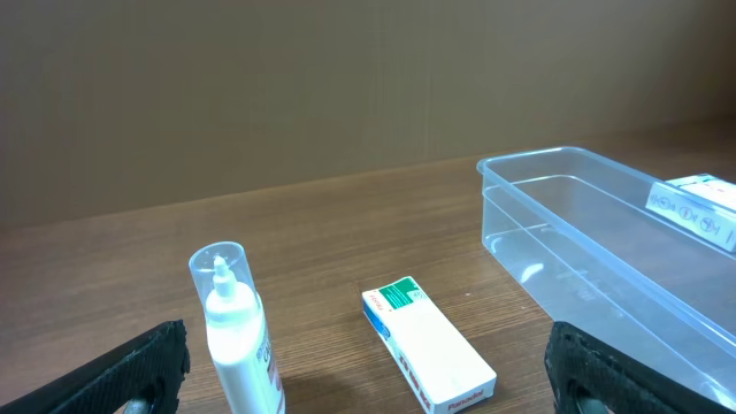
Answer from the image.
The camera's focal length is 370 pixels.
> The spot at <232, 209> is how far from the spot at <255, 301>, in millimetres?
about 383 millimetres
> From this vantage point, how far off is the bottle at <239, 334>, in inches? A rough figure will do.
about 8 inches
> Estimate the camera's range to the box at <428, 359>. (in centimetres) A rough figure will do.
about 27 centimetres
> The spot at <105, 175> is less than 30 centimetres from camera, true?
no
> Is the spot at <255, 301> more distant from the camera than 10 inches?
no
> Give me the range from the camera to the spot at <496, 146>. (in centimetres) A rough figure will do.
about 70 centimetres
